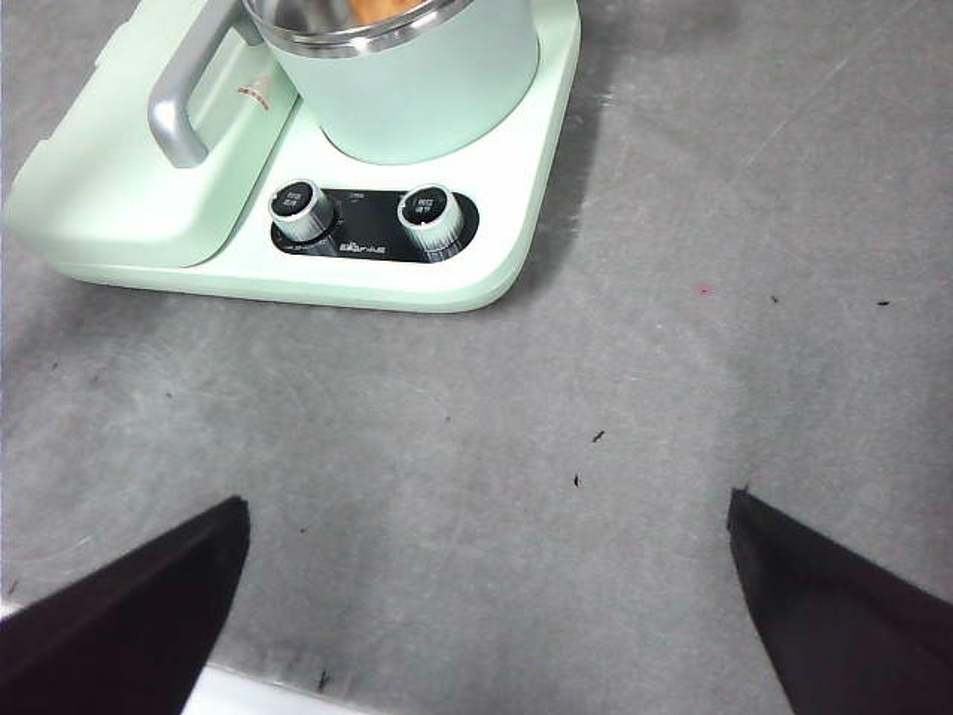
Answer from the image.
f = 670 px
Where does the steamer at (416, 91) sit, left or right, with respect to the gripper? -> left
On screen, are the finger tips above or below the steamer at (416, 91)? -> below
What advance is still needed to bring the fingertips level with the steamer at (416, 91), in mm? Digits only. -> 291
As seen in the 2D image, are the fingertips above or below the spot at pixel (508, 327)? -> below
